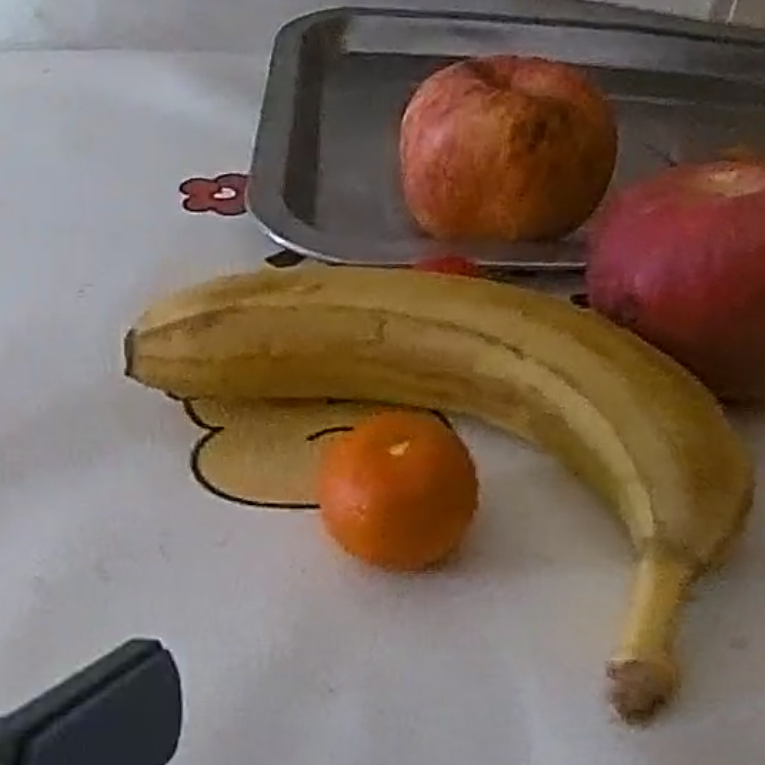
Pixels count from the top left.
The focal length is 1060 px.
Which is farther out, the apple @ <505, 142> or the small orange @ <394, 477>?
The apple.
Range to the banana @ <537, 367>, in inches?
9.5 in.
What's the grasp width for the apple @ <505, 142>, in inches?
2.6 in.
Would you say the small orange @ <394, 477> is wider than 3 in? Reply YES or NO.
NO.
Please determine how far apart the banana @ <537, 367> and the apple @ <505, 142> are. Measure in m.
0.087 m.
